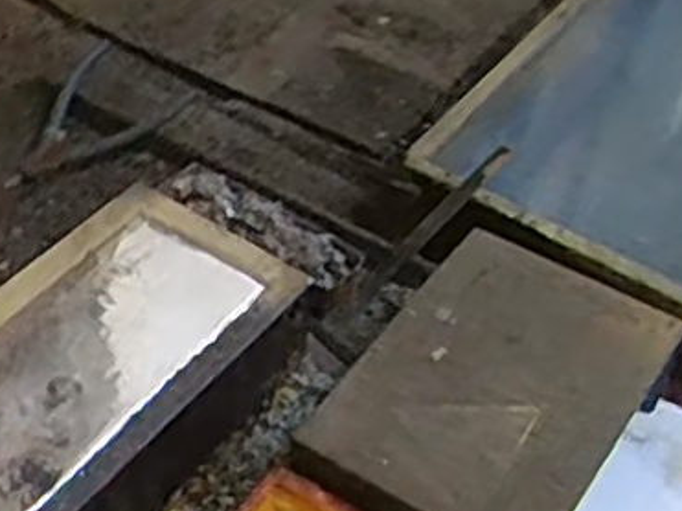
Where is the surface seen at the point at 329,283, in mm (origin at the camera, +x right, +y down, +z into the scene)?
(-7, 17, 666)

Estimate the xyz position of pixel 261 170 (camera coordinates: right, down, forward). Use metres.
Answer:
(-0.060, -0.064, 0.857)

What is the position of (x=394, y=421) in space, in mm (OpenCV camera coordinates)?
(28, 88, 586)

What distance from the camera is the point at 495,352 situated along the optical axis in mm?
621

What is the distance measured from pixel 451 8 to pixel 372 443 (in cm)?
52.6

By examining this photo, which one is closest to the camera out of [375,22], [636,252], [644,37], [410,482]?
[410,482]

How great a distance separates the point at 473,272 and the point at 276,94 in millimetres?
315

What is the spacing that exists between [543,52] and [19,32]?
1.447 ft

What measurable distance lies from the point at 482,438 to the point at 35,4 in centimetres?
64.5

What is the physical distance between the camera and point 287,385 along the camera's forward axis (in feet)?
2.27

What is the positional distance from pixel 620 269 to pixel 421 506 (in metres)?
0.23

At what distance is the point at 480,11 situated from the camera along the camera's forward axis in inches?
38.56

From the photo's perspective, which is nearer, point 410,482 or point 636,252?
point 410,482

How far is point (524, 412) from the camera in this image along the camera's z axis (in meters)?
0.59

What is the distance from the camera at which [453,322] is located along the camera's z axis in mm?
634

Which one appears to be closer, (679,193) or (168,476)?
(168,476)

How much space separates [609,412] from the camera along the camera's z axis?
1.948ft

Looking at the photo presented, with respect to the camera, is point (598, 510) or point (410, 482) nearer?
point (410, 482)

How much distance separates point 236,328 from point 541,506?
0.651 ft

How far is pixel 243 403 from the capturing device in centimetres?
66.1

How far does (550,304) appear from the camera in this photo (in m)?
0.65

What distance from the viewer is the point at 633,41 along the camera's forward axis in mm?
882

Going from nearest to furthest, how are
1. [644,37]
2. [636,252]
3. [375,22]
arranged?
[636,252] < [644,37] < [375,22]
